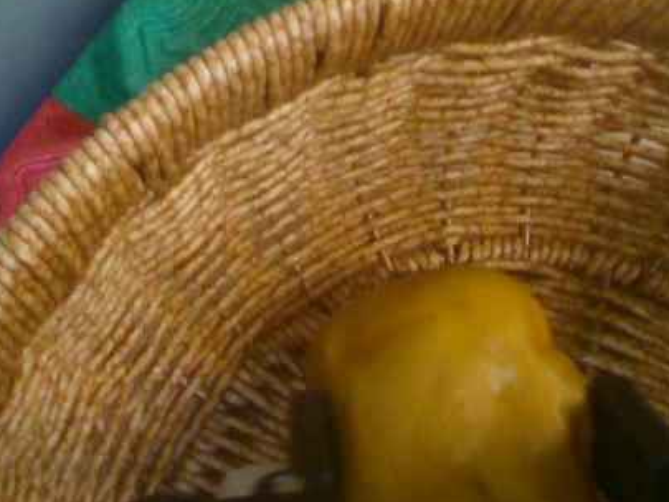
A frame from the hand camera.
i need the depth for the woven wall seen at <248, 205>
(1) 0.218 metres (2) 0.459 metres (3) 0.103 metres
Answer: (1) 0.218 metres
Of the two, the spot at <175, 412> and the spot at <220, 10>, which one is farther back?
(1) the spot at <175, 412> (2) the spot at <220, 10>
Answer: (2) the spot at <220, 10>
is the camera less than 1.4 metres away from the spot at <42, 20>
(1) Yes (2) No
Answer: (1) Yes
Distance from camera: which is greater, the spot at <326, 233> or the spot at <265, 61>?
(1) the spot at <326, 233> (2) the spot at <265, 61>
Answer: (1) the spot at <326, 233>
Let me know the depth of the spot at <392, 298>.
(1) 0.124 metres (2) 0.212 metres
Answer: (2) 0.212 metres
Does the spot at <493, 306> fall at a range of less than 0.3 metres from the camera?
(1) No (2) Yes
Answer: (2) Yes
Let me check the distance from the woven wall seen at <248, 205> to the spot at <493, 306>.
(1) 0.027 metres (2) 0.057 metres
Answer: (2) 0.057 metres
